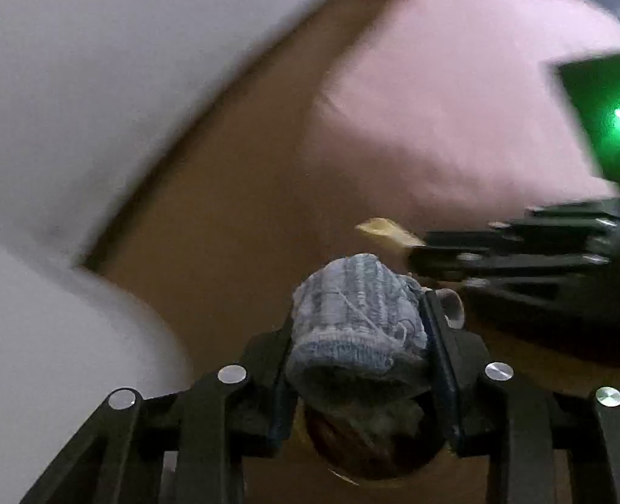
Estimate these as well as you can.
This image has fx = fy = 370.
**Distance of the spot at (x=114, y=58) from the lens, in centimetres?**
Roughly 70.8 cm.

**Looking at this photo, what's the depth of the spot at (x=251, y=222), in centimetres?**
Roughly 100.5 cm.

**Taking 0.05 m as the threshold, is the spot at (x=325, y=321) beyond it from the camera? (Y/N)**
Y.

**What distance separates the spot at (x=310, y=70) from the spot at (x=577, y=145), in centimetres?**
Roughly 115.5 cm.

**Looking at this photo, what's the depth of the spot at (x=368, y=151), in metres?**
Roughly 0.592 m.

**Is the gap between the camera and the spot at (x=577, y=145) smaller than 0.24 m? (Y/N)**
N.

